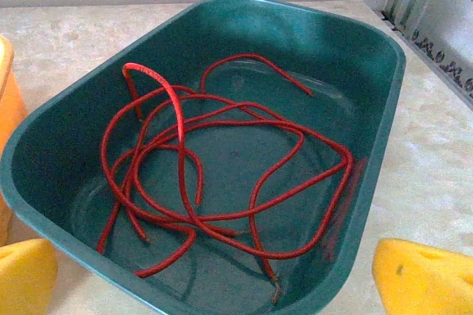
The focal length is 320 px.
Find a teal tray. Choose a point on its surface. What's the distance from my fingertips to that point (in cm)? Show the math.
Where the fingertips would meet: pixel (216, 256), depth ≈ 9.3 cm
Teal tray: pixel (52, 183), depth ≈ 17.5 cm
Ahead = object depth - fingertip depth = 17.5 - 9.3 = 8.2 cm
Right of the fingertips ≈ -8.9 cm
Down from the fingertips ≈ -0.8 cm
Straight-line distance = √(ahead² + right² + down²) = √(8.2² + (-8.9)² + (-0.8)²) = 12.1 cm
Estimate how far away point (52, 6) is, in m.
0.424
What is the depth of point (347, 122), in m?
0.248
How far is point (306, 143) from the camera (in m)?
0.239
